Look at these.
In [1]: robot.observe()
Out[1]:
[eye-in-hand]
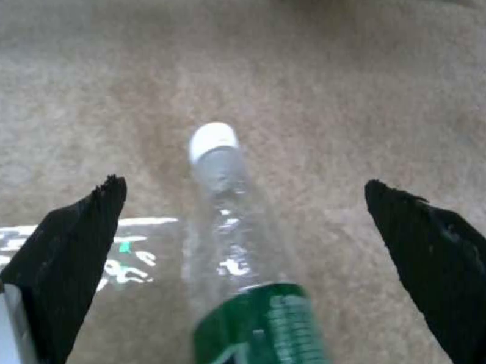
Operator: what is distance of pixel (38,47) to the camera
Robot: 249 millimetres.
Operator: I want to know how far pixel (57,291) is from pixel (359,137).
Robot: 269 millimetres.
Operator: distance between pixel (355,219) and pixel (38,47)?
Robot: 289 millimetres.
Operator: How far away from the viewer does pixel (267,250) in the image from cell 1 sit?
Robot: 139 millimetres.
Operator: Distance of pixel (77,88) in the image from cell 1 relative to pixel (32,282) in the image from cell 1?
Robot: 208 millimetres.
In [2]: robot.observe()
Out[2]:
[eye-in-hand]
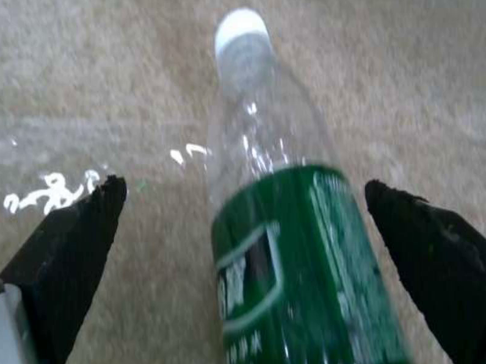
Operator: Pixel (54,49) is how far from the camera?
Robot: 186 millimetres.
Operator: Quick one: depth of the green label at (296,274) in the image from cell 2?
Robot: 88 millimetres.
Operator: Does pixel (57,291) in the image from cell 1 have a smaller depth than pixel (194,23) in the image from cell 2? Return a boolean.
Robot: True
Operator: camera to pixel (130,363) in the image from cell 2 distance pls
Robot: 120 millimetres.
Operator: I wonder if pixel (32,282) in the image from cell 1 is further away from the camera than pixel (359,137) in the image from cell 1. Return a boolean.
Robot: False
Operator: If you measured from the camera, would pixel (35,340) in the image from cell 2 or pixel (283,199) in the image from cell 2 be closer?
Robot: Pixel (35,340) in the image from cell 2.
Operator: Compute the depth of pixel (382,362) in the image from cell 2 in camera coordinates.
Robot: 80 millimetres.
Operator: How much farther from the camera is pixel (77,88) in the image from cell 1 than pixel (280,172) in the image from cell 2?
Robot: 132 millimetres.
